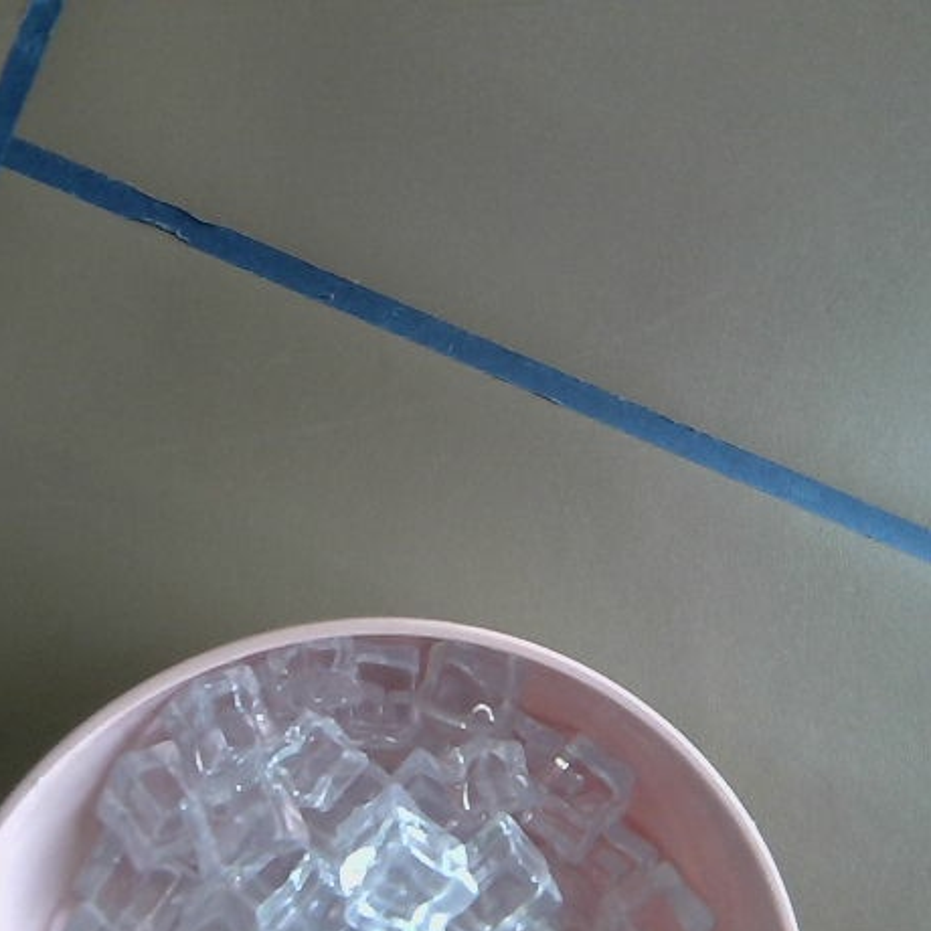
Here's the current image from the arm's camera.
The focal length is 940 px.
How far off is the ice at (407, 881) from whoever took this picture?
24.7cm
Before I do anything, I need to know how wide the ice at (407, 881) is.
3.7cm
